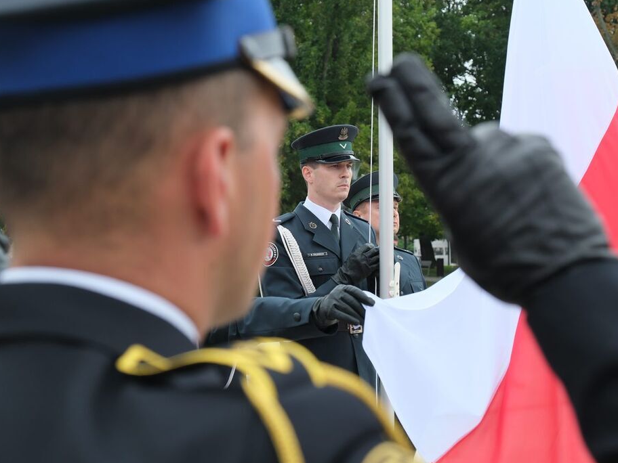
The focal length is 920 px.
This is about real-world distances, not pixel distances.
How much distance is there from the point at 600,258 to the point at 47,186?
57 cm

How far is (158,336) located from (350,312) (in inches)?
130

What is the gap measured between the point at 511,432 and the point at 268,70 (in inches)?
94.2

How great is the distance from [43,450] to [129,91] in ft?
1.15

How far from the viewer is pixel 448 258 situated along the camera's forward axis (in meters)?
52.2

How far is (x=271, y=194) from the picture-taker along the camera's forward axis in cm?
103

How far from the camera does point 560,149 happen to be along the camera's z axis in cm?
354

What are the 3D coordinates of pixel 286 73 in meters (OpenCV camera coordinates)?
(-0.02, -0.17, 1.00)

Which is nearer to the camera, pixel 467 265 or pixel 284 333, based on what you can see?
pixel 467 265

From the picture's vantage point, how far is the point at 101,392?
891 mm

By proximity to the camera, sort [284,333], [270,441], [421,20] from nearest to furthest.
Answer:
[270,441] < [284,333] < [421,20]

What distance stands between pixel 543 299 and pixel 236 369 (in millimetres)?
326

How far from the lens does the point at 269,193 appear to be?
3.35ft

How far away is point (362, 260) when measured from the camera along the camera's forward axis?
15.6 ft

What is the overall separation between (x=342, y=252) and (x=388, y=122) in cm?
426

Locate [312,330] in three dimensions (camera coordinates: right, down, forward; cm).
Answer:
(2, 50, 460)

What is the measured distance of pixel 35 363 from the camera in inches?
35.3

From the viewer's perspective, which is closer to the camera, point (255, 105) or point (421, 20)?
point (255, 105)

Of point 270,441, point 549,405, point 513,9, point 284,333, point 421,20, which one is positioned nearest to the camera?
point 270,441

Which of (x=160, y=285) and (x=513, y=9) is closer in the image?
(x=160, y=285)

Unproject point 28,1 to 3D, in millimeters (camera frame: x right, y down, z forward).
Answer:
(-275, -227, 907)

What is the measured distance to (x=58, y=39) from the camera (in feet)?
3.00

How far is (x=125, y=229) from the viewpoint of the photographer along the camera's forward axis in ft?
3.05
